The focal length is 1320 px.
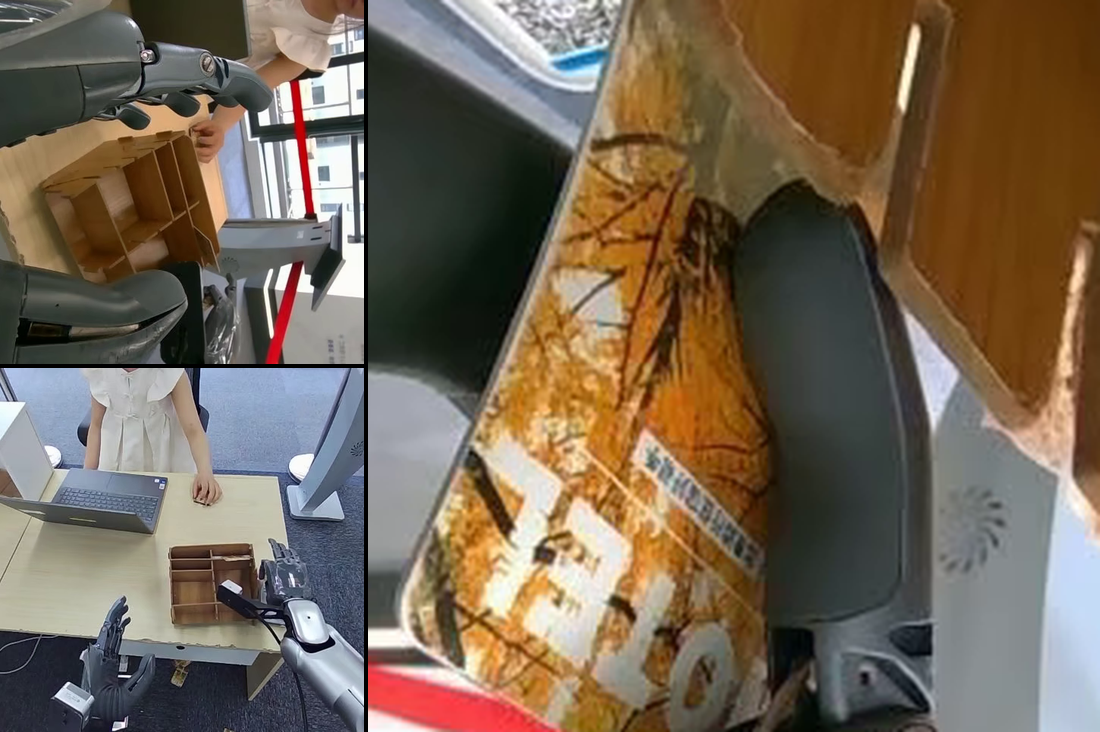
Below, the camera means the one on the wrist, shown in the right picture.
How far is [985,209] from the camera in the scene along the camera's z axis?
0.382 ft

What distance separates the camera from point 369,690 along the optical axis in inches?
31.05

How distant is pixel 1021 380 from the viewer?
0.379ft

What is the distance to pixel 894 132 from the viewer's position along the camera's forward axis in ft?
0.37

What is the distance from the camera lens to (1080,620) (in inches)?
48.74

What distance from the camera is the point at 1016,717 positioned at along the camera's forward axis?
114.2 centimetres

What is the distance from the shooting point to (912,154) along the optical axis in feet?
0.37

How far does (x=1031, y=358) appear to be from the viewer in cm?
11.7
